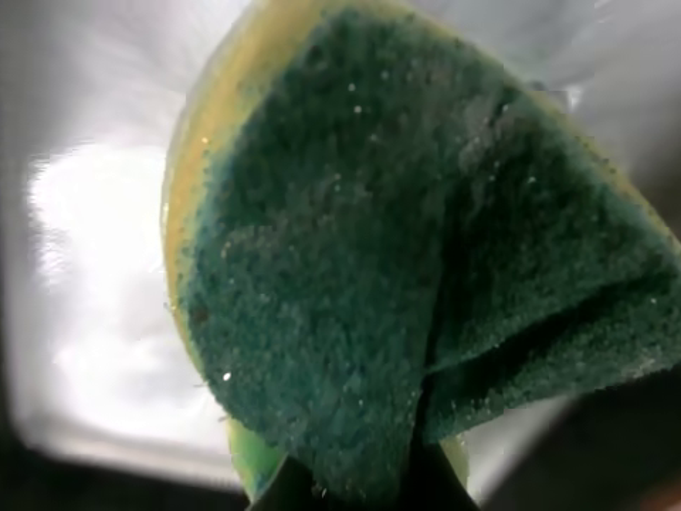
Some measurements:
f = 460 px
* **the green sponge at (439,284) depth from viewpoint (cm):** 7
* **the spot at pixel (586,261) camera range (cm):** 7
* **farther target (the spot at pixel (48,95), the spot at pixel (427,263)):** spot at pixel (48,95)
